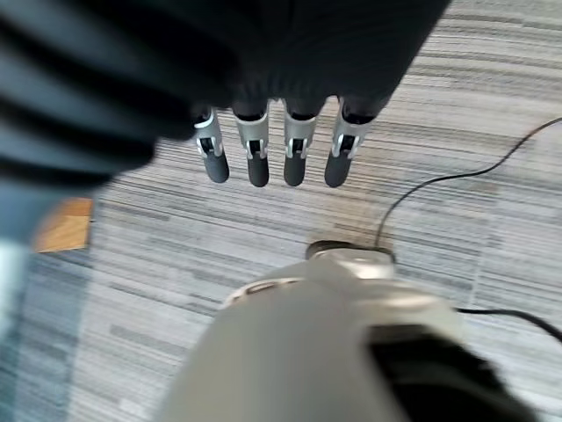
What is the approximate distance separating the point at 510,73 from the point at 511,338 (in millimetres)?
486

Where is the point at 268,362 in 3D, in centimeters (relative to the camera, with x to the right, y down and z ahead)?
(0.0, 6.1, 12.4)

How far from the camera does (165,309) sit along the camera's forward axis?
2.185ft

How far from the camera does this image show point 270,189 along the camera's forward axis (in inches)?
23.89

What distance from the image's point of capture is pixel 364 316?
0.191 m

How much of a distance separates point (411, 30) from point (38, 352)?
40.33 inches

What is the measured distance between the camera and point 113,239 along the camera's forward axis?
2.255 ft

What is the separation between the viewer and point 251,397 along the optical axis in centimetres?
11.0

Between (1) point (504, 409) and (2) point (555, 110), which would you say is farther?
(2) point (555, 110)

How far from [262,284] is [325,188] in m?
0.392

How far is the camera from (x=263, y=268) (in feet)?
2.011

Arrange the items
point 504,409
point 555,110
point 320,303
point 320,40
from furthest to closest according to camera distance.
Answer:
point 555,110, point 320,303, point 504,409, point 320,40

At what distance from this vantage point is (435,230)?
1.757 feet

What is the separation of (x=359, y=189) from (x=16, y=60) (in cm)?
55.9

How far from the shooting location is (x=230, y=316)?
0.555 feet

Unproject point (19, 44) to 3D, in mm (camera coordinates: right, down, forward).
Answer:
(-56, -40, 61)

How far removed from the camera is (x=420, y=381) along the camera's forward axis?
0.370ft

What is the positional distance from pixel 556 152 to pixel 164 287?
0.831 metres

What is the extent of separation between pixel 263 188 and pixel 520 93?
0.508 m

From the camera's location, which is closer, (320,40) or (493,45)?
(320,40)

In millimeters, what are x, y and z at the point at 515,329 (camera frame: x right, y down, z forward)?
(453, 191, 504)

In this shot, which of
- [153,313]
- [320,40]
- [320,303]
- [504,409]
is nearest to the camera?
[320,40]

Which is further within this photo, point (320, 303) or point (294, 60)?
point (320, 303)
